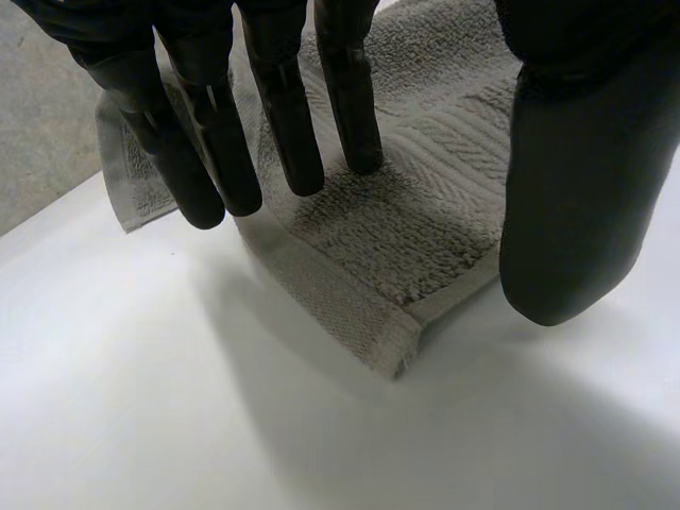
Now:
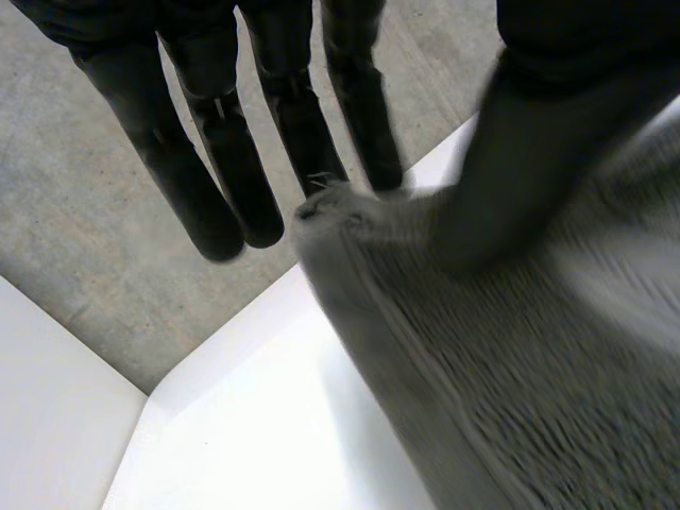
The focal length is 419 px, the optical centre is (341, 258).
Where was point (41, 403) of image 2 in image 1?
out of view
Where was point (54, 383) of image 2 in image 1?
out of view
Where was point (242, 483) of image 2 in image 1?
out of view
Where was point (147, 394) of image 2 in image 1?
out of view
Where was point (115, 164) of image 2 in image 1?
out of view
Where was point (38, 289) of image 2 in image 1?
out of view
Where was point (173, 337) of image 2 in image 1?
out of view
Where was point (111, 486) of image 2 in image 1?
out of view
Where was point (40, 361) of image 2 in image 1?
out of view
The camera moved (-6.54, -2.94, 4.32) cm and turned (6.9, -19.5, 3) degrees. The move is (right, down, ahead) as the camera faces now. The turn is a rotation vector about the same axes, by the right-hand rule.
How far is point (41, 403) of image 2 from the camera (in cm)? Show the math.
Same point in image 1: out of view, so can't triangulate
Depth by eye ~ 41.0 cm
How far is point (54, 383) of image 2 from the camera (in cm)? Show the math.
Same point in image 1: out of view, so can't triangulate
Depth by eye ~ 44.1 cm
